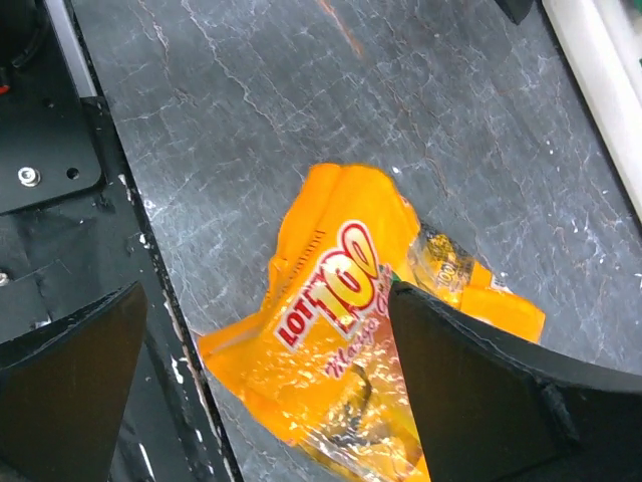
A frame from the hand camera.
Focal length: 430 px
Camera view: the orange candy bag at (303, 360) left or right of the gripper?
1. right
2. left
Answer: 1
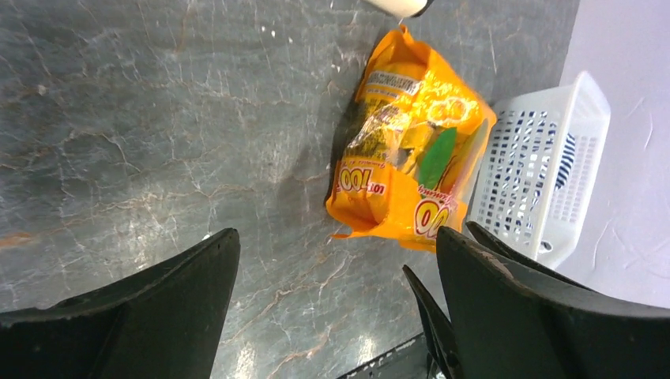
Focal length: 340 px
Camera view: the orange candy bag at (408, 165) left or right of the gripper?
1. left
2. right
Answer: 2
